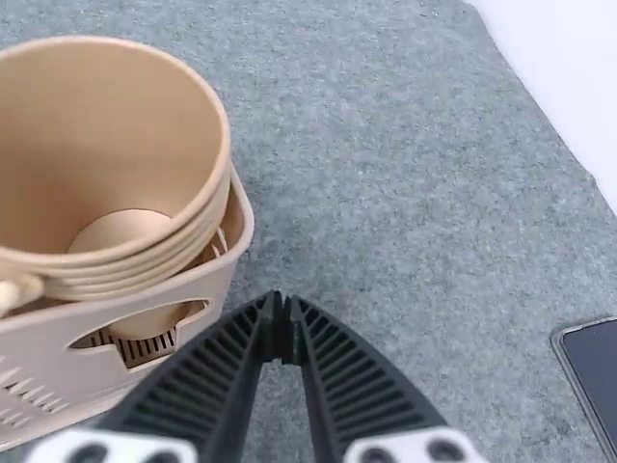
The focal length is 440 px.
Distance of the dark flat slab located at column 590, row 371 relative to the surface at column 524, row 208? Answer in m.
approximately 0.142 m
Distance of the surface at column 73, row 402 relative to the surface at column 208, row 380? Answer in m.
approximately 0.150 m
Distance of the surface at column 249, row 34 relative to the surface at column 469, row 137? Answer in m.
approximately 0.234 m
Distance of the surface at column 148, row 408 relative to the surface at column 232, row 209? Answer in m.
approximately 0.080 m
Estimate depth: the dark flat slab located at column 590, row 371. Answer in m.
approximately 0.327 m
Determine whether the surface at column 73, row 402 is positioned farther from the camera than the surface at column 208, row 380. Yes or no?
yes
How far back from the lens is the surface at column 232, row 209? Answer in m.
approximately 0.153 m
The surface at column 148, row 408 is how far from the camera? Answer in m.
approximately 0.085 m
